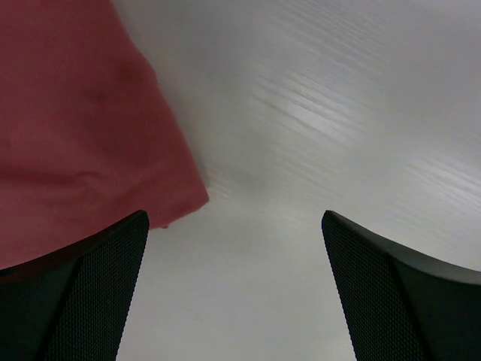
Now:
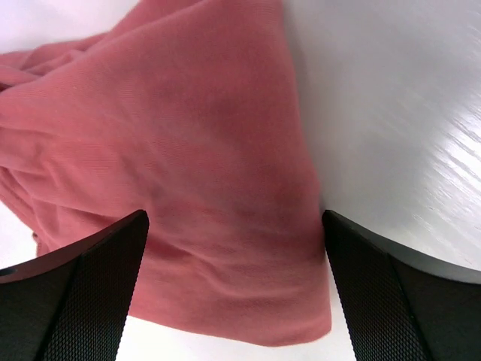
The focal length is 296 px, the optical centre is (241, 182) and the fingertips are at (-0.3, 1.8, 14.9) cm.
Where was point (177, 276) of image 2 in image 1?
[67, 200]
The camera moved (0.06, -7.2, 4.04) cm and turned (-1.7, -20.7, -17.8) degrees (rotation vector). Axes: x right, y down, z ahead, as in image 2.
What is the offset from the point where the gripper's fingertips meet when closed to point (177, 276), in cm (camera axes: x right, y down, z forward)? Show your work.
In image 1: (67, 200)
Lens distortion: small
Without the rotation = (67, 200) rotated by (1.7, 20.7, 17.8) degrees = (192, 158)
Parallax in y = 158 − 276 = -118 px
Pixels from centre = 158 − 182 = -24 px
Depth = (focal length × move down − pixels from centre × move ahead) ÷ parallax = (296 × (-7.2) − (-24) × 4.04) ÷ (-118) = (-2131.2 − (-96.96)) ÷ (-118) = -2034.24 ÷ (-118) = 17.2 cm
Right of the camera = (x − centre x) × depth ÷ focal length = (177 − 241) × 17.2 ÷ 296 = -3.7 cm
Down from the camera = (y − centre y) × depth ÷ focal length = (276 − 182) × 17.2 ÷ 296 = 5.5 cm
From the fingertips = (right, down, depth) − fingertips = (-3.7, 5.5, 17.2) − (-0.3, 1.8, 14.9) = (-3.4, 3.7, 2.3) cm
Between the fingers? no
